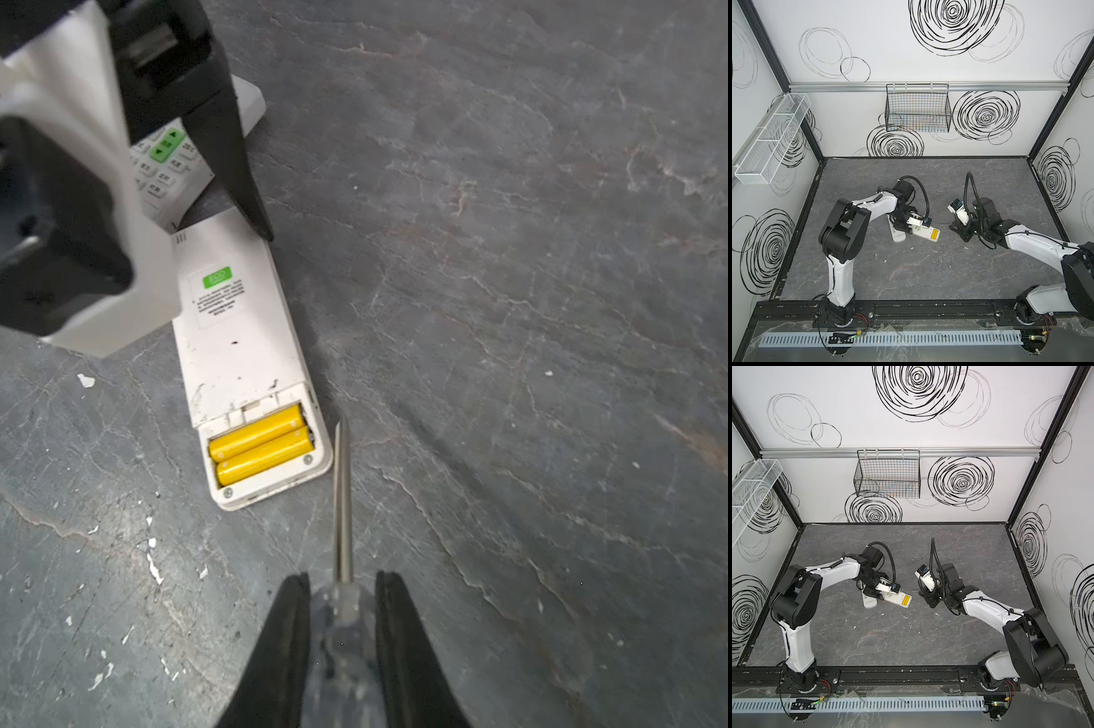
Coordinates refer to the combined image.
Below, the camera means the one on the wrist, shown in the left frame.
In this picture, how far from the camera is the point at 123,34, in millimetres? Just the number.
117
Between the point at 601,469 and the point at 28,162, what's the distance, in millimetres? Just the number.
205
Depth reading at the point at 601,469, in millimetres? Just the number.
174
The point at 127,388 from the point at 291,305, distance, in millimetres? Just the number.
93
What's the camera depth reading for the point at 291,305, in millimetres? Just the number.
208
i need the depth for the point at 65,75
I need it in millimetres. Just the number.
107
